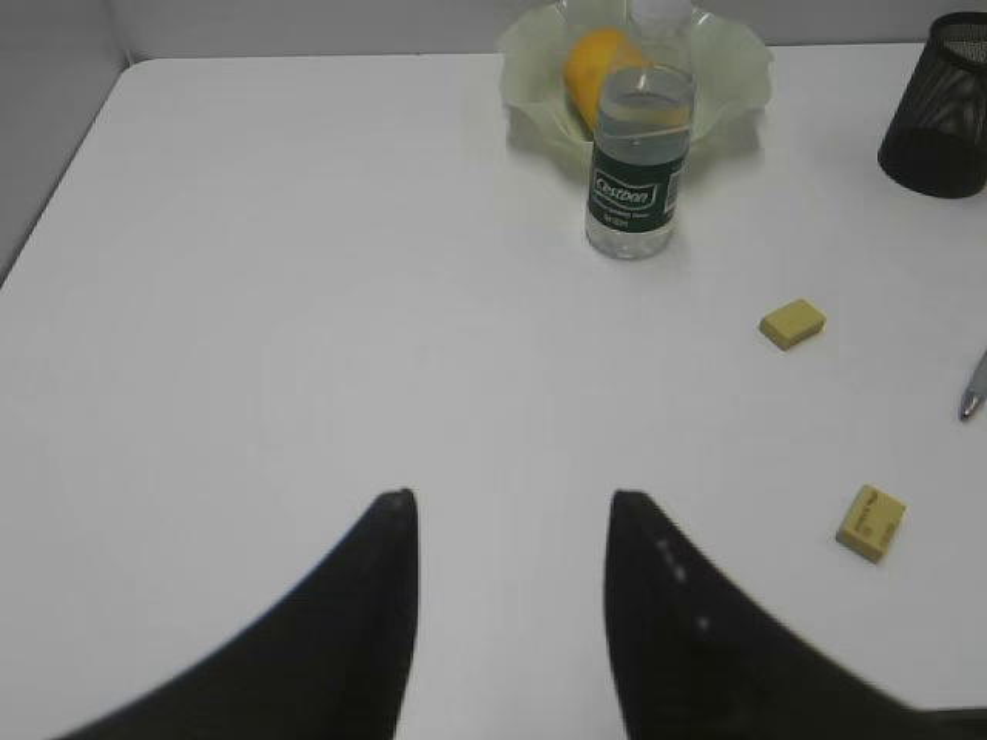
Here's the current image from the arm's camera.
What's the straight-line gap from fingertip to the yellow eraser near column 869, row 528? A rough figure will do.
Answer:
About 12 inches
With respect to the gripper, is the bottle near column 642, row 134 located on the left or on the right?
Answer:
Right
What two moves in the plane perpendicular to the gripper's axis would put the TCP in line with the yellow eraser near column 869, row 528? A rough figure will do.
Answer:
Right 7 inches, then down 6 inches
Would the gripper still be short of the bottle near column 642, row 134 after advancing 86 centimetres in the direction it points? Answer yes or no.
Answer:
No
